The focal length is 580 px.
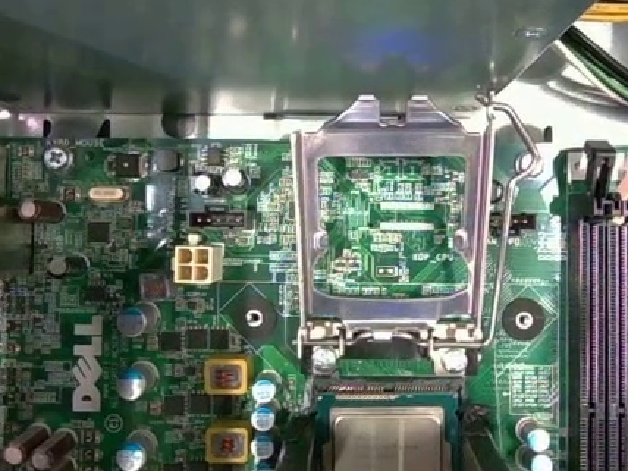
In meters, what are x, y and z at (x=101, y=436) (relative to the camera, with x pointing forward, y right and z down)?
(0.168, -0.058, 0.056)

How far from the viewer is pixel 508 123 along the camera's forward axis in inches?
6.55

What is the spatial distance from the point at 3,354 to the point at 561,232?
0.524 feet

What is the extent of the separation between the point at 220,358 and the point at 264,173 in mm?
52

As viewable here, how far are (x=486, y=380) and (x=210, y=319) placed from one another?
0.258 feet

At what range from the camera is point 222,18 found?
0.093 metres

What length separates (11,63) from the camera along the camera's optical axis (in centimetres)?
12.3

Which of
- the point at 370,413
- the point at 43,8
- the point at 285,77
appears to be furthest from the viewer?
the point at 370,413

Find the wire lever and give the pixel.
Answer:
(528, 140)

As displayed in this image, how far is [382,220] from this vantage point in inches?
6.37

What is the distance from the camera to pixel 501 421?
0.160m

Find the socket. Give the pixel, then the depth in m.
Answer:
(370, 388), 0.157 m

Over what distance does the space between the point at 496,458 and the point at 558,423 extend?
0.044 metres

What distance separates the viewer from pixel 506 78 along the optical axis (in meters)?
0.124

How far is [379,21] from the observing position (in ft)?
0.300

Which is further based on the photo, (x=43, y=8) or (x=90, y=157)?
(x=90, y=157)

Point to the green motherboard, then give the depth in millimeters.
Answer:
(113, 292), 167 millimeters

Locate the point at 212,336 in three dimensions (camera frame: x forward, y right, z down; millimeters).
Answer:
(165, -28, 28)

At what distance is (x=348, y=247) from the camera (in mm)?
163

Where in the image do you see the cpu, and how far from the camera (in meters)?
[389,465], 0.152 meters

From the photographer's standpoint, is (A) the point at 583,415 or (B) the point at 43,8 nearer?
(B) the point at 43,8
